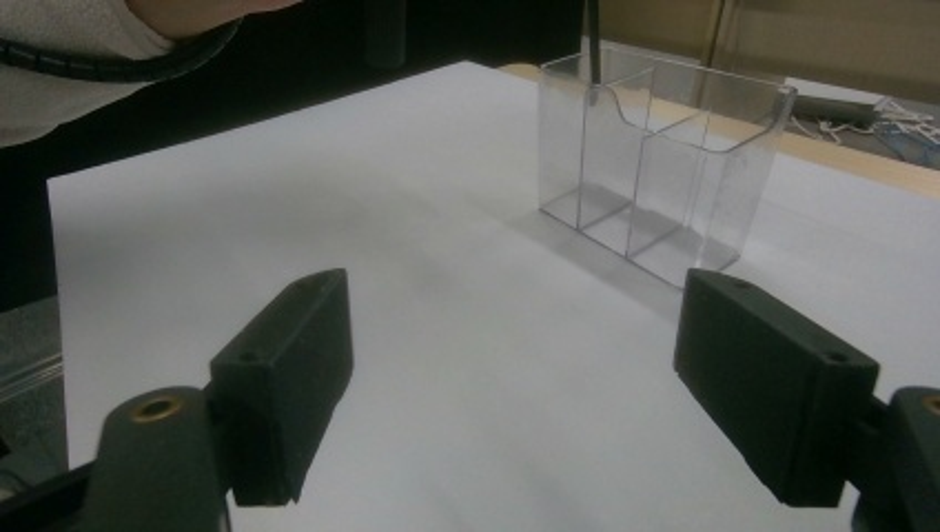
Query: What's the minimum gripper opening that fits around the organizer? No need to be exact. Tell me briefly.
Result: Around 132 millimeters, I'd say.
